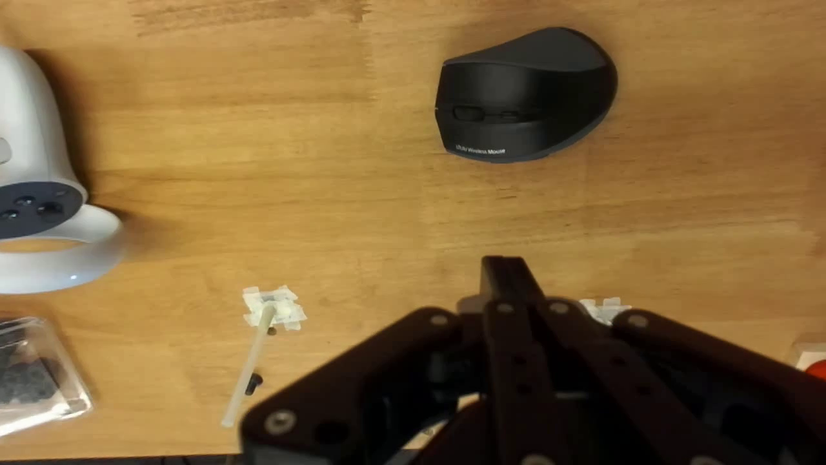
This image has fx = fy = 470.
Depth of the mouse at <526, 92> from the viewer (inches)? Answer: 10.0 inches
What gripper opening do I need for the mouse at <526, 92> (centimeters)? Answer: 6.6 centimeters
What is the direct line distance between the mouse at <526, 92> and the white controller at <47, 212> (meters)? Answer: 0.303 meters
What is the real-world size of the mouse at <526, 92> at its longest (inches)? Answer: 4.0 inches
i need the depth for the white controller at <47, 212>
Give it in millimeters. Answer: 301 millimeters
